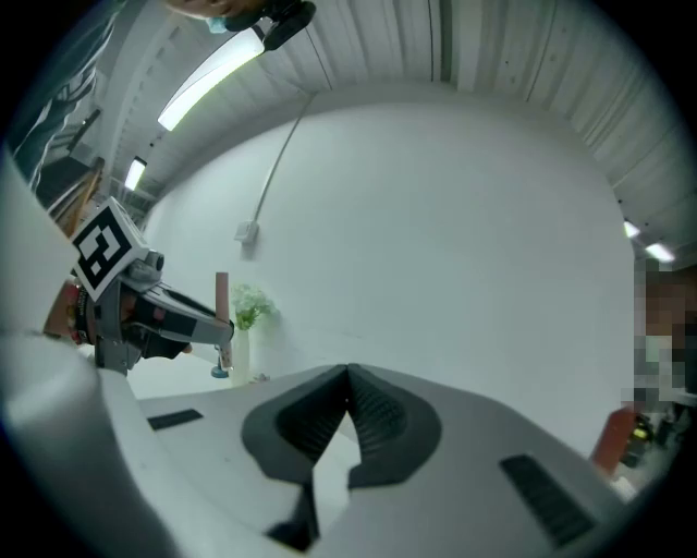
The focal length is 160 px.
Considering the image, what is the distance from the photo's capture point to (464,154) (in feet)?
1.501

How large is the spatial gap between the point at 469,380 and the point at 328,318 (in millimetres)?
440

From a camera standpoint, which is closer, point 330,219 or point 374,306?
point 374,306

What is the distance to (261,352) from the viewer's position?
0.528 meters

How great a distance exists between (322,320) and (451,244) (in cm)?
44.2

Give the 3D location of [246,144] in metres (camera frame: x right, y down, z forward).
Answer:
(-0.768, -1.025, 0.874)

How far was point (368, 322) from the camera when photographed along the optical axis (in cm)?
45.1

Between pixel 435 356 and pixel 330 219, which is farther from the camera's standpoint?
pixel 330 219

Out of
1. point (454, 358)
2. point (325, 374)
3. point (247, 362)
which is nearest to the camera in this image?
point (325, 374)

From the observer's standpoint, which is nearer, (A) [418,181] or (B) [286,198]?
(A) [418,181]

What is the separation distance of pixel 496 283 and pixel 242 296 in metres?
0.735

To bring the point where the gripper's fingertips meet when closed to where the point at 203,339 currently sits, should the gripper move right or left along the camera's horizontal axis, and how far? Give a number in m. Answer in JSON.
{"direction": "left", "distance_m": 0.143}

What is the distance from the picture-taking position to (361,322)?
1.498ft

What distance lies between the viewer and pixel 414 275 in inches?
17.35

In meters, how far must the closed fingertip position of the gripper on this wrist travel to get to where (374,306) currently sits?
0.356

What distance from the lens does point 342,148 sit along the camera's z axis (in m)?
0.600

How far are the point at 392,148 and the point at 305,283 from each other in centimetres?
62.3

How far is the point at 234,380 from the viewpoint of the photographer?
44.0 centimetres

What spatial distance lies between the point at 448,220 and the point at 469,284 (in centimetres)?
20.3

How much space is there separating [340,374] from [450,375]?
0.426 meters

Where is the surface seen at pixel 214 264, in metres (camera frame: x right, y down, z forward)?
(-0.695, -0.097, 0.691)

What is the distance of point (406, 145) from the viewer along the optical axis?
1.719ft

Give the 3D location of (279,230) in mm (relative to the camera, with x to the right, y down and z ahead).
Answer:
(-281, -208, 599)

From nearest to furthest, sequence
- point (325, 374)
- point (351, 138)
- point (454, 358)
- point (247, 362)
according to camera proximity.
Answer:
point (325, 374) < point (454, 358) < point (247, 362) < point (351, 138)

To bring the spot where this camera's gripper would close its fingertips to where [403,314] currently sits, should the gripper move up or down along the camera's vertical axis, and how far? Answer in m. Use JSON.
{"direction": "down", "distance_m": 0.031}

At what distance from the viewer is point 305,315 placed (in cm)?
50.6

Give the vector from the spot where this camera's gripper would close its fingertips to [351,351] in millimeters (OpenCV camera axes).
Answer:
(8, 141, 342)
